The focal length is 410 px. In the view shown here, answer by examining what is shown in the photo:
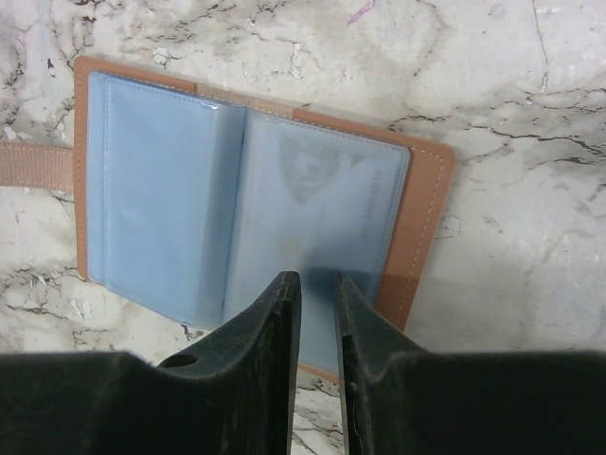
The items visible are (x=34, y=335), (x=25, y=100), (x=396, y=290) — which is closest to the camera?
(x=396, y=290)

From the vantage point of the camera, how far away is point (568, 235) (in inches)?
4.91

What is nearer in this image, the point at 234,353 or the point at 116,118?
the point at 234,353

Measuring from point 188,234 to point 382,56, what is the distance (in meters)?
0.10

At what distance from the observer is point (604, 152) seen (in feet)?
0.38

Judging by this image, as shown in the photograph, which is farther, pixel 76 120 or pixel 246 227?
pixel 76 120

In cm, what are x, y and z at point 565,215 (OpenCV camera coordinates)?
(8.3, -0.4, 12.4)

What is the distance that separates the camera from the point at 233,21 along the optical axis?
0.497 ft

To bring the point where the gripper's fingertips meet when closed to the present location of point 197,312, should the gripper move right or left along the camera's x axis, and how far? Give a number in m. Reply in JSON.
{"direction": "left", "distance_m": 0.049}

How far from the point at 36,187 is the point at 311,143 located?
149 millimetres

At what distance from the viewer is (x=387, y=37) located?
132mm

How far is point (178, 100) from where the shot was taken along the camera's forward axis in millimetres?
157

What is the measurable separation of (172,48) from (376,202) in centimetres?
10.1

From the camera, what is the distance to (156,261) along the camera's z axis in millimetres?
178

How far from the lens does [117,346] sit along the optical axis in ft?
0.72

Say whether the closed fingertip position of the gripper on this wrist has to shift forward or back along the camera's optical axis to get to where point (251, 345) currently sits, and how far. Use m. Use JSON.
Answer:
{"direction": "back", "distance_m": 0.068}

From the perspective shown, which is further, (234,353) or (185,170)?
(185,170)

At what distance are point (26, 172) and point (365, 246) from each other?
0.556 feet

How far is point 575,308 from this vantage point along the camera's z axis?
129mm

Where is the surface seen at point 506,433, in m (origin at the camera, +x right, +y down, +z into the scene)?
(0.015, 0.015, 0.028)

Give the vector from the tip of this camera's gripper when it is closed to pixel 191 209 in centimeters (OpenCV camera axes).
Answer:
(-4.8, -2.7, 1.5)

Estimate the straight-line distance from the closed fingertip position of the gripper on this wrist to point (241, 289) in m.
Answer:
0.04

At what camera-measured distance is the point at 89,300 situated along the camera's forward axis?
0.721 feet

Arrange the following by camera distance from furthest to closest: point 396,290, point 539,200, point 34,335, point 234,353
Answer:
point 34,335 → point 396,290 → point 539,200 → point 234,353

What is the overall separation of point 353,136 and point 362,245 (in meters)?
0.04

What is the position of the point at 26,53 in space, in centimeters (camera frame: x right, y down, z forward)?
(-12.5, -7.9, 19.4)

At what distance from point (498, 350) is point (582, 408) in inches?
5.20
